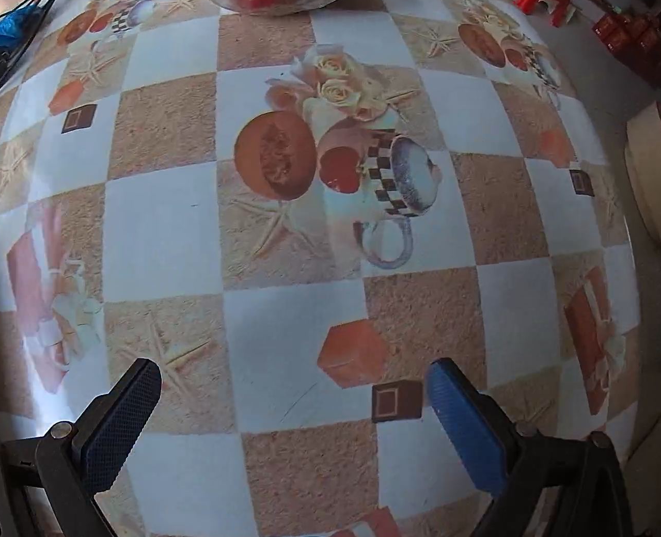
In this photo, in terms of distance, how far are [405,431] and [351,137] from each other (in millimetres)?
178

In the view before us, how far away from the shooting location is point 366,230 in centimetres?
17.5

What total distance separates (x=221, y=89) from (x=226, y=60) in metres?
0.031

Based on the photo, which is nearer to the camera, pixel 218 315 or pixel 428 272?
pixel 218 315

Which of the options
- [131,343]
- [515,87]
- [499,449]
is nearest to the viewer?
[499,449]

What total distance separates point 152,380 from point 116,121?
0.586 ft

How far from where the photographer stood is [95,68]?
0.170m

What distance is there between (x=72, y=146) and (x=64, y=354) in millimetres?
144

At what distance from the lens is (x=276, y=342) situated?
158mm

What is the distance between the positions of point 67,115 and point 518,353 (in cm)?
36.7

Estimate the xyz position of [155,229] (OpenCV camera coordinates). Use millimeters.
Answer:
(-97, -22, 156)

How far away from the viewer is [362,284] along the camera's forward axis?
0.555ft

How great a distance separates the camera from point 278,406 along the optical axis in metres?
0.154

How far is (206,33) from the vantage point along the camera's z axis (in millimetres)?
187

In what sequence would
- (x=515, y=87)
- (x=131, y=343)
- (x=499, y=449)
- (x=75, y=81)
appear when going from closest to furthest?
(x=499, y=449) → (x=131, y=343) → (x=75, y=81) → (x=515, y=87)

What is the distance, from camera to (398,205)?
0.182m

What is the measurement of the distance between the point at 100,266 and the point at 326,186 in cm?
14.0

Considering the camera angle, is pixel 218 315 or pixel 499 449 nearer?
pixel 499 449

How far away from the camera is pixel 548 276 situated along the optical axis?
18.7cm

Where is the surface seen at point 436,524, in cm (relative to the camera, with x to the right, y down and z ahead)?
(7.7, 16.7, 15.1)

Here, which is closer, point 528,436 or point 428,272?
point 528,436

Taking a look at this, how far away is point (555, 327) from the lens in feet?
0.598

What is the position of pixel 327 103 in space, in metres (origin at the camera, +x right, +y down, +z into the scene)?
(0.000, -0.108, 0.189)
